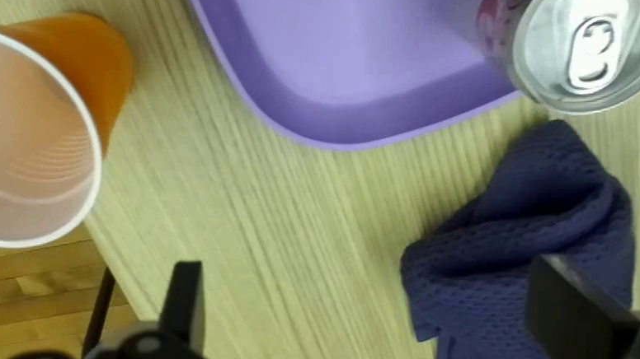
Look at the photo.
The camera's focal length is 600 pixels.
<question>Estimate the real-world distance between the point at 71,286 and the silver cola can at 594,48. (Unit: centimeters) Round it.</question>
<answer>Roughly 127 cm in a straight line.</answer>
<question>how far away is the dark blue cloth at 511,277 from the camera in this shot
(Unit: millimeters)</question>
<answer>319 mm from the camera.</answer>
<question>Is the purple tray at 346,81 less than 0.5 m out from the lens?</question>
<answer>Yep.</answer>
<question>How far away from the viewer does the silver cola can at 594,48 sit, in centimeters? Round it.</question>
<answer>Approximately 22 cm.</answer>
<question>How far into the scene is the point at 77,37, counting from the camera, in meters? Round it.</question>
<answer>Approximately 0.26 m.</answer>
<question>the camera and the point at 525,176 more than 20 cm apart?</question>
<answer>Yep.</answer>
